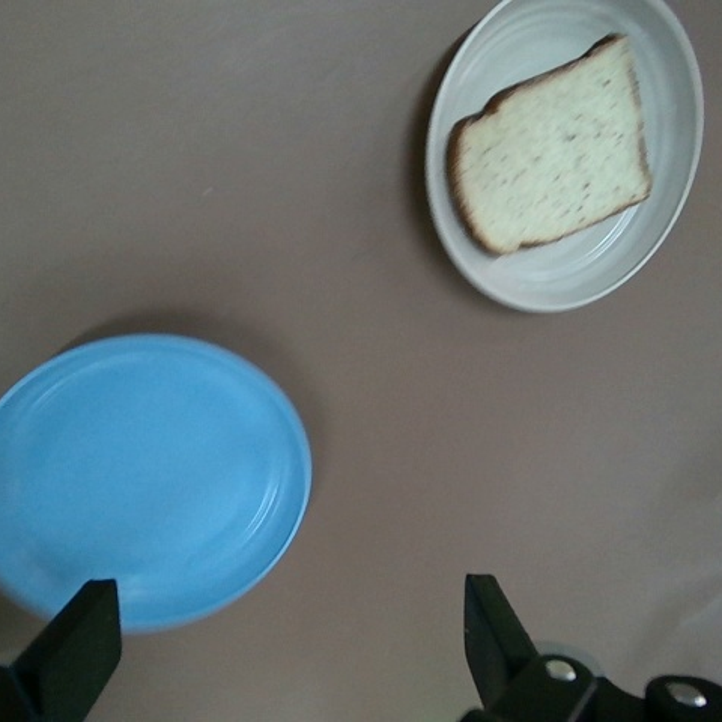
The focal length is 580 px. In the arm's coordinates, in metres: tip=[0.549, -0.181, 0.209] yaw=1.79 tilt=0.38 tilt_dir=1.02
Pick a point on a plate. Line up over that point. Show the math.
Plate: pixel (524, 38)
Going straight down, the gripper lands at: (221, 364)
Gap right in the picture: about 0.198 m
Gap up in the picture: about 0.179 m
Picture right, in the arm's axes = (cos(yaw), sin(yaw)) = (cos(1.79), sin(1.79)) = (-0.217, 0.976)
Picture up, in the arm's axes = (-sin(yaw), cos(yaw)) = (-0.976, -0.217)
Move = gap right * picture right + gap up * picture up = 0.198 * (-0.217, 0.976) + 0.179 * (-0.976, -0.217) = (-0.218, 0.154) m
Goal = tip + move = (0.549, -0.181) + (-0.218, 0.154) = (0.331, -0.027) m
Length of the move = sqrt((-0.218)^2 + 0.154^2) = 0.267 m
Already lined up (within 0.02 m)? 0.267 >= 0.02, so no
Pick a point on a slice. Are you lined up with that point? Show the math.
Slice: pixel (546, 164)
Going straight down, the gripper lands at: (221, 364)
Gap right in the picture: about 0.215 m
Gap up in the picture: about 0.107 m
Picture right, in the arm's axes = (cos(yaw), sin(yaw)) = (cos(1.79), sin(1.79)) = (-0.217, 0.976)
Picture up, in the arm's axes = (-sin(yaw), cos(yaw)) = (-0.976, -0.217)
Move = gap right * picture right + gap up * picture up = 0.215 * (-0.217, 0.976) + 0.107 * (-0.976, -0.217) = (-0.151, 0.187) m
Goal = tip + move = (0.549, -0.181) + (-0.151, 0.187) = (0.398, 0.006) m
Length of the move = sqrt((-0.151)^2 + 0.187^2) = 0.240 m
Lined up (within 0.02 m)? 0.240 >= 0.02, so no
